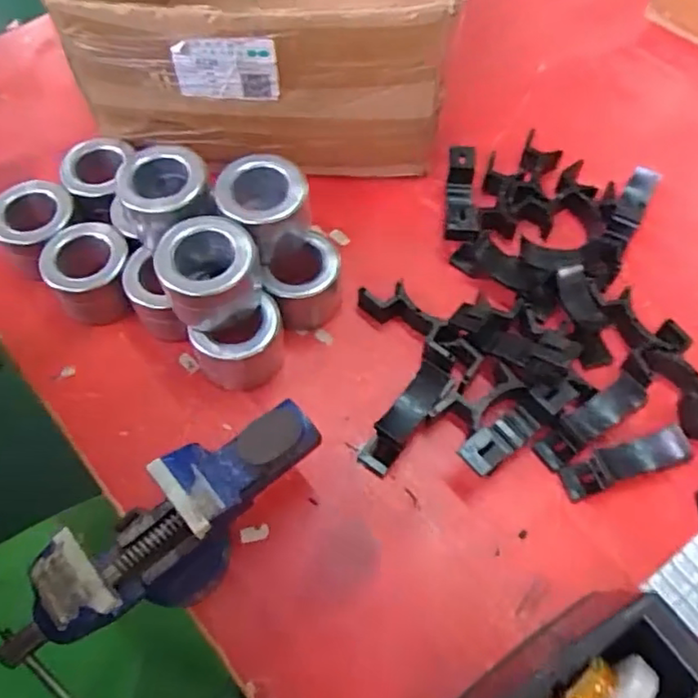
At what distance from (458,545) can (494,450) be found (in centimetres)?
7.4

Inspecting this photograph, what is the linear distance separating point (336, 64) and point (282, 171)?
94mm

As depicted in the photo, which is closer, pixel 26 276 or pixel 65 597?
pixel 65 597

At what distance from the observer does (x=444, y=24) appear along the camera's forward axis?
474 millimetres

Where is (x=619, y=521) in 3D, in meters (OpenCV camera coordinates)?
(0.197, 0.126, 0.452)

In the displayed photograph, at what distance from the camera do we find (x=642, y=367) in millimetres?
490

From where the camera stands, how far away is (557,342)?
1.526 ft

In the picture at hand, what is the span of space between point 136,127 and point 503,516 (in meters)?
0.452

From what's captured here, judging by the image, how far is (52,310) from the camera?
0.527m

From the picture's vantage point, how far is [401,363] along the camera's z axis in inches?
20.48

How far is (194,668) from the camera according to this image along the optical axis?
77.5cm

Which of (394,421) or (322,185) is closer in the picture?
(394,421)

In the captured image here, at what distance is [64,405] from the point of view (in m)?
0.501

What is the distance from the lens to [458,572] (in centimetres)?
44.0

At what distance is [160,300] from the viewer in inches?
19.07

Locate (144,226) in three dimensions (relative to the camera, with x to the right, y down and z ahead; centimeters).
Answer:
(-16.6, -9.9, 50.2)

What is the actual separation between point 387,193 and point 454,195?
6.7cm

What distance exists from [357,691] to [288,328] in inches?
10.96

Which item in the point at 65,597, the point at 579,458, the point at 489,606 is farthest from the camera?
the point at 579,458

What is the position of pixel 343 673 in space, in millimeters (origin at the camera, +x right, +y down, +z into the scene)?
(-4, 214, 410)

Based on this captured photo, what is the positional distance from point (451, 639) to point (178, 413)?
261 millimetres

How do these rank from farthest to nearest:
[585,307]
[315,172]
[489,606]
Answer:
[315,172]
[585,307]
[489,606]

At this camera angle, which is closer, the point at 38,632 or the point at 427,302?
the point at 38,632
